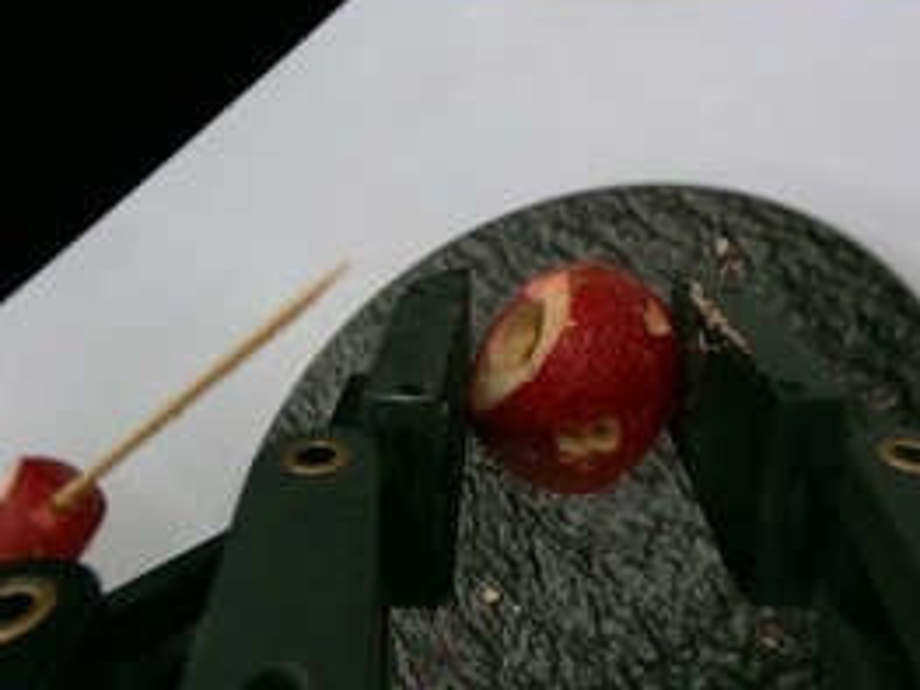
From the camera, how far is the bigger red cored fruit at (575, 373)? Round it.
Its depth is about 9 centimeters.
